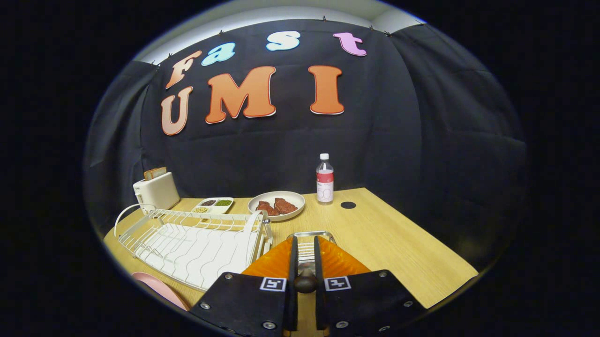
Question: What's the depth to the surface at x=363, y=124, in inches?
Answer: About 25.1 inches

Question: camera to the dish rack seen at x=197, y=248 distance pls
(Unit: inches)
Answer: About 10.4 inches

Question: Can you measure the dish rack seen at x=197, y=248 to the surface at x=363, y=124, in inches?
Answer: About 31.8 inches

Question: please estimate depth for the surface at x=365, y=263
(Unit: inches)
Answer: About 8.9 inches

Question: Which one is farther, camera-wise: the surface at x=276, y=161 or the surface at x=199, y=251?
Answer: The surface at x=276, y=161

Question: How far back from the lens is the surface at x=387, y=159, in inches?
Answer: About 26.2 inches

